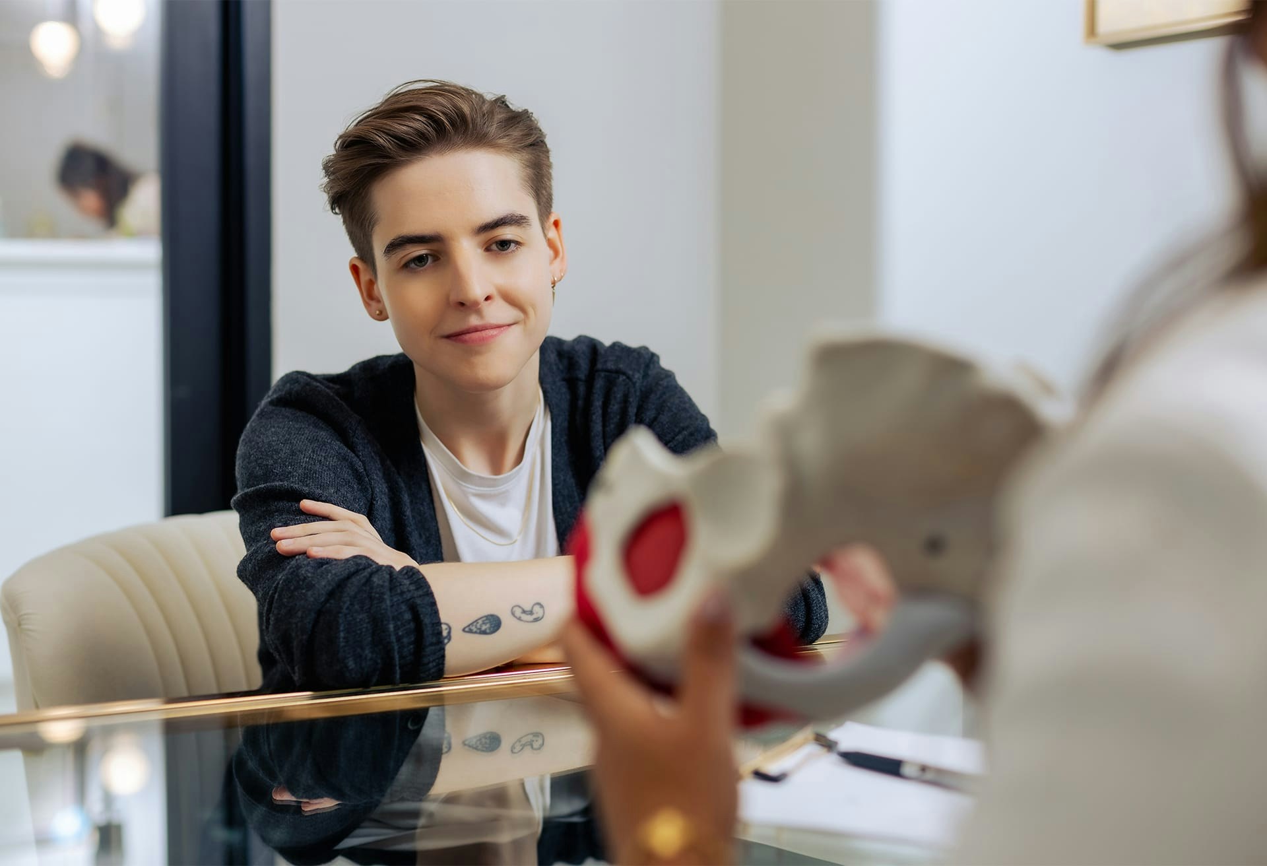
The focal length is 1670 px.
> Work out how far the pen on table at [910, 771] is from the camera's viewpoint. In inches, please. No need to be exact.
approx. 54 inches
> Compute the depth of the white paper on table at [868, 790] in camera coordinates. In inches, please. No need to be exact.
approx. 52 inches
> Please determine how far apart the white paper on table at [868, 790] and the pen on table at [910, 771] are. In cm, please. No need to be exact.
approx. 5 centimetres
